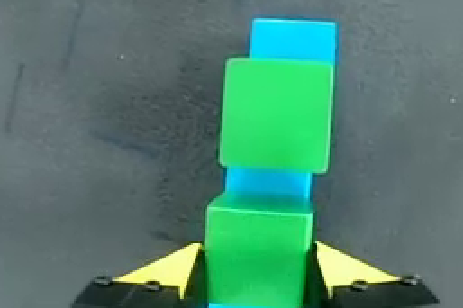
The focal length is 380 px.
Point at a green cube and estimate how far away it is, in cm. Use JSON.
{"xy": [276, 101], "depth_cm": 10.8}
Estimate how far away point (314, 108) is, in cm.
10.7
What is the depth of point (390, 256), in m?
0.152
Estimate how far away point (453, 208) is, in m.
0.150
